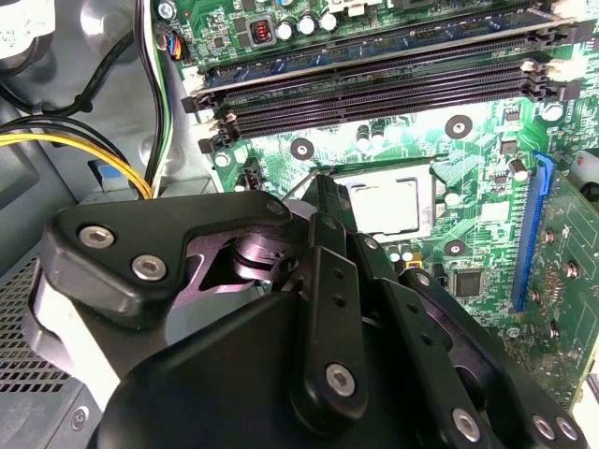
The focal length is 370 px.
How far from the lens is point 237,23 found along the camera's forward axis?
0.158m

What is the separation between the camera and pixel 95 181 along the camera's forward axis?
232 millimetres

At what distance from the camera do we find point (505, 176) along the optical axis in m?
0.184

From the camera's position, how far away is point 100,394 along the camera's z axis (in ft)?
0.214

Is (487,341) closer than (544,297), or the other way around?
(487,341)

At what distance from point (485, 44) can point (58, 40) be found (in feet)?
0.653

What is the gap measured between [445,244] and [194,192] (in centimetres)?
14.7

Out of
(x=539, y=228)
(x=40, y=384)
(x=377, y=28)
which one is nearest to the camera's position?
(x=40, y=384)

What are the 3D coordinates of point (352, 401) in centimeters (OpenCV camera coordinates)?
(0.9, 3.0, 6.1)

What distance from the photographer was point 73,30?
17.9 cm

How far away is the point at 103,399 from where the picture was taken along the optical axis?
6.5 centimetres

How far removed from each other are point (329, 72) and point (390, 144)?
0.047m

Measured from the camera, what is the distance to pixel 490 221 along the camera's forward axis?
20.1 cm

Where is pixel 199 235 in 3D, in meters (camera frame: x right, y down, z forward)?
(-0.024, 0.003, 0.089)

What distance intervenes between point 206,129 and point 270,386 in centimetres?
13.4

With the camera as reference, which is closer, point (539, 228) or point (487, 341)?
point (487, 341)

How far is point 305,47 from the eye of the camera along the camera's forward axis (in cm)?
15.7

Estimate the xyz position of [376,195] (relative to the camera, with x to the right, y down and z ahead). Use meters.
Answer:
(0.041, -0.014, 0.194)

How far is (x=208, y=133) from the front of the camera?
0.172 meters

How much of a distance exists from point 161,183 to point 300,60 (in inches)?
4.78

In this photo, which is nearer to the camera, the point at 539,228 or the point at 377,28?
the point at 377,28

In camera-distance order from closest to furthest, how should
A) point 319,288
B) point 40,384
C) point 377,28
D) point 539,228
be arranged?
point 319,288
point 40,384
point 377,28
point 539,228

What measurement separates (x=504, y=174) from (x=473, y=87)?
5.2 centimetres
